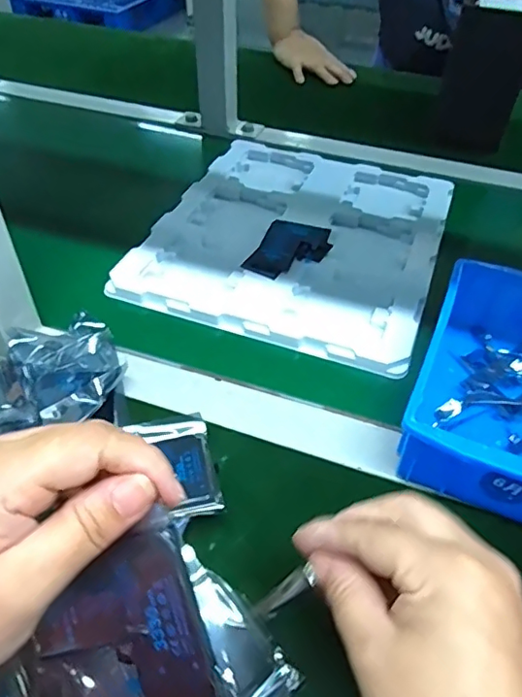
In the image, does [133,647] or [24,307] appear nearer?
[133,647]

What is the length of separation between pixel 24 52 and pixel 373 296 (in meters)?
0.897

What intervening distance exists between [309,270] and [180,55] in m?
0.811

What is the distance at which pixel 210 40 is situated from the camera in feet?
2.279

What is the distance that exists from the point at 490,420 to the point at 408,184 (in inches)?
13.87

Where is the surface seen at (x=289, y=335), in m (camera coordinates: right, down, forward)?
(0.024, -0.011, 0.462)

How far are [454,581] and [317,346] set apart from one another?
0.284m

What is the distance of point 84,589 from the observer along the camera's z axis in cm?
20.4

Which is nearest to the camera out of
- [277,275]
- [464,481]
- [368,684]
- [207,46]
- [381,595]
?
[368,684]

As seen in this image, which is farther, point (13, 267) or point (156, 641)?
point (13, 267)

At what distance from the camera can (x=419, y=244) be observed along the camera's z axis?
1.851 ft

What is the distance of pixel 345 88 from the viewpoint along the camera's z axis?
895 mm

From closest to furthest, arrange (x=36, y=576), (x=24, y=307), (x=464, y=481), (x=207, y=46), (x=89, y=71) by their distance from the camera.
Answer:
(x=36, y=576)
(x=464, y=481)
(x=24, y=307)
(x=207, y=46)
(x=89, y=71)

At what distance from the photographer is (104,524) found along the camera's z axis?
0.609 feet

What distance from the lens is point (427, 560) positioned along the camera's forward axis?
0.634ft

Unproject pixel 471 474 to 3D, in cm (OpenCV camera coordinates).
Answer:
(13.2, 7.9, 34.4)

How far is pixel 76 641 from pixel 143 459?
80mm

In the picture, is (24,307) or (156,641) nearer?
(156,641)

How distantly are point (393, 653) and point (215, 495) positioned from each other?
171 mm

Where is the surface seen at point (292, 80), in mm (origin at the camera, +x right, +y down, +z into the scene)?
(53, -451, 917)

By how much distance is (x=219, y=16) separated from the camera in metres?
0.666

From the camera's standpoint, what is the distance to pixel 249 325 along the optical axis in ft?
1.547

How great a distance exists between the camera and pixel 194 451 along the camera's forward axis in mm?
371
